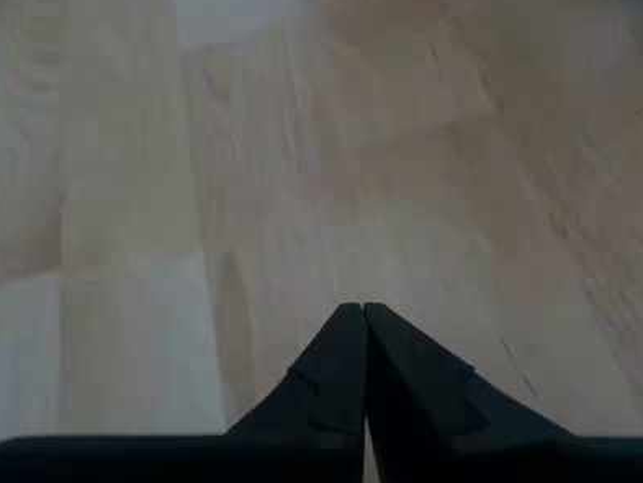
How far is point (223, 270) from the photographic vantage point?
0.462 ft

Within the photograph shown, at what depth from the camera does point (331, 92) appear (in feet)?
0.522

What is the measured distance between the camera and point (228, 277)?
0.458 feet

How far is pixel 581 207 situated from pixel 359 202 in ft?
0.179

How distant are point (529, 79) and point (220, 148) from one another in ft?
0.296

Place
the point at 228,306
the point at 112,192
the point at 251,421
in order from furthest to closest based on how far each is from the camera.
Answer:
the point at 112,192 > the point at 228,306 > the point at 251,421

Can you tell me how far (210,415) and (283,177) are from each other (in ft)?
0.215

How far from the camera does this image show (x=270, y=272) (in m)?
0.138

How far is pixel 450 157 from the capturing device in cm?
14.2

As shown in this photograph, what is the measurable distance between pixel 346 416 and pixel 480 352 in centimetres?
6.7

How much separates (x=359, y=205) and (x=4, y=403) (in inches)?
4.19

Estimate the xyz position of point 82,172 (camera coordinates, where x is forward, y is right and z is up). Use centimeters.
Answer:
(16.5, -7.5, 2.2)

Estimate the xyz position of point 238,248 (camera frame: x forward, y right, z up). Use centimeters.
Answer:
(14.3, -2.2, -0.2)

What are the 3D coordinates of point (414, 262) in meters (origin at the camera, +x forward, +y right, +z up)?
(0.132, 0.023, -0.005)

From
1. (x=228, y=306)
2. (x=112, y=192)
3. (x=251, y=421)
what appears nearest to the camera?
(x=251, y=421)

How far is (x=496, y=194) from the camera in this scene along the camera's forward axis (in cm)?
13.5

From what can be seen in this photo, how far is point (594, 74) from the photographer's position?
0.144m

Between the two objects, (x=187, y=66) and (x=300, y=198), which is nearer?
(x=300, y=198)

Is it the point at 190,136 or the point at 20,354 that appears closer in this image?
the point at 20,354

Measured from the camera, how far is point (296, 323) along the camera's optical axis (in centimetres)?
13.1

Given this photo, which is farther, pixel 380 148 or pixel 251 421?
pixel 380 148

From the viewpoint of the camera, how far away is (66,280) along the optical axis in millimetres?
149

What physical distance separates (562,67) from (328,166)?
7.0cm
